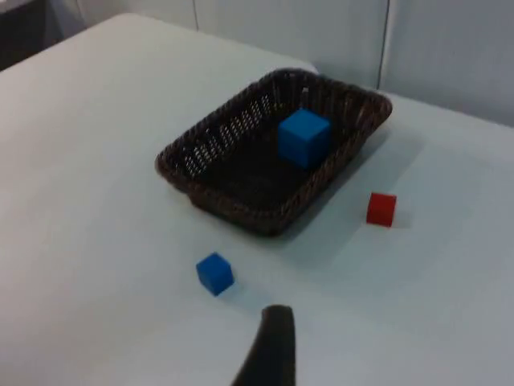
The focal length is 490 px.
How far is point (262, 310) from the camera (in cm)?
50.4
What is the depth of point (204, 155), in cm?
64.7
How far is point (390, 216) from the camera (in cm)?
57.2
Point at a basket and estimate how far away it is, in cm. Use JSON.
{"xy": [223, 162], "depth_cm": 66.9}
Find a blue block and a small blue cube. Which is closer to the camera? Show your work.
Blue block: at (214, 271), depth ~ 51.1 cm
Small blue cube: at (303, 133), depth ~ 62.2 cm
Comparison: 51.1 < 62.2
Closer: blue block
